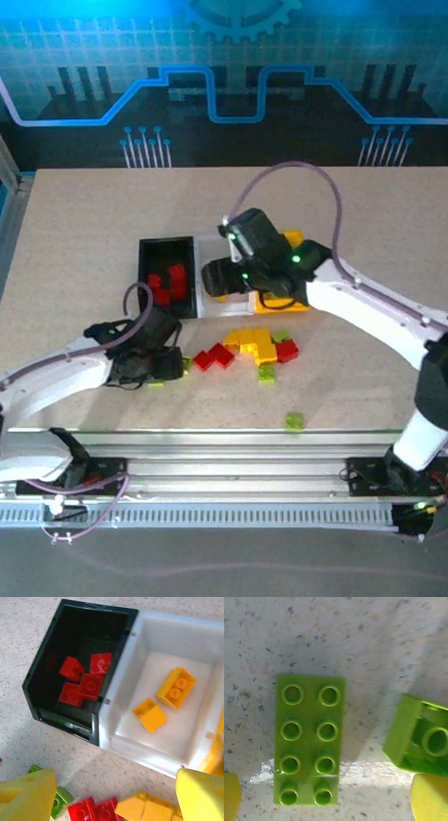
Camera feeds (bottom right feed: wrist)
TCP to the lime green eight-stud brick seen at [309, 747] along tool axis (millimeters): 21
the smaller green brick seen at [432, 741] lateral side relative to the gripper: right
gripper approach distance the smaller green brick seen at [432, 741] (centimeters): 2.2
